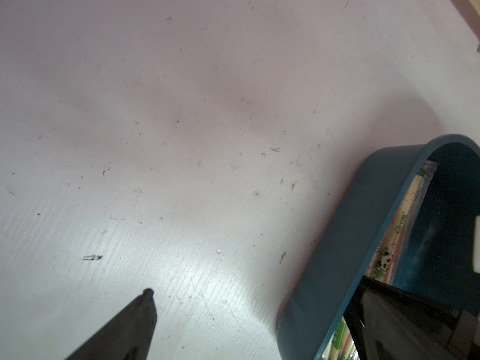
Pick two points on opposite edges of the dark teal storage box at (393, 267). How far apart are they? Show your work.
True span ≈ 17.0 cm
Endpoints: (326, 232), (478, 312)
Span in the image = √((478 - 326)² + (312 - 232)²) = 172 px
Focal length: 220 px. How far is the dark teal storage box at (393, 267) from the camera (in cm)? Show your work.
Depth = focal length × true span / span in the image = 220 × 17.0 / 172 = 21.7 cm
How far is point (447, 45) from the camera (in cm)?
22.6
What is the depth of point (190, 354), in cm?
18.9
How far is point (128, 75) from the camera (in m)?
0.144
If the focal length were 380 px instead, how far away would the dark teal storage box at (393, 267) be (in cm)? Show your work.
Depth = focal length × true span / span in the image = 380 × 17.0 / 172 = 37.6 cm
